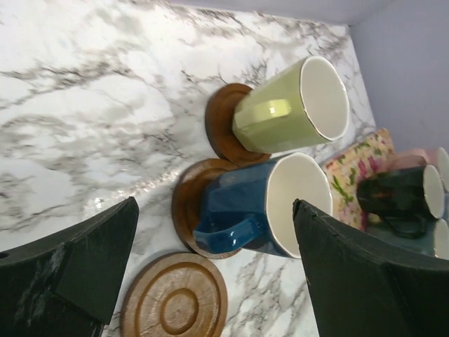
The gap from the gripper tips to the pale yellow-green cup at (298,109) is around 5 inches.
Relative to the end effector, the dark blue cup at (247,203) falls on the right.
